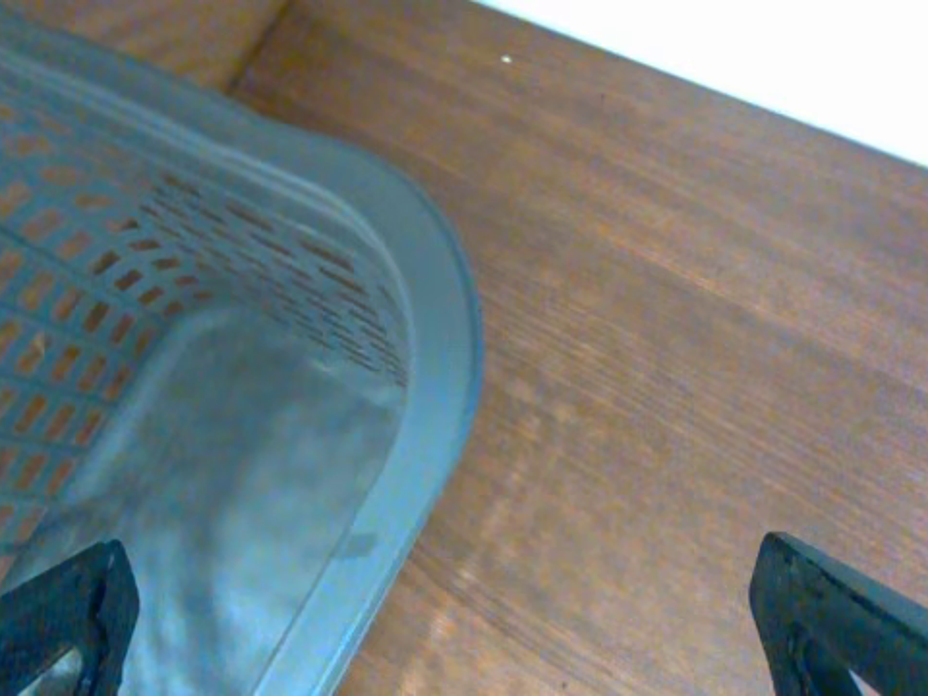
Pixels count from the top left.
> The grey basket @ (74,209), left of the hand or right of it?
left
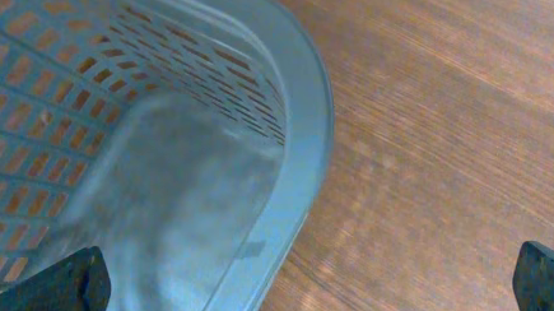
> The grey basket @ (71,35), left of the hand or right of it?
left
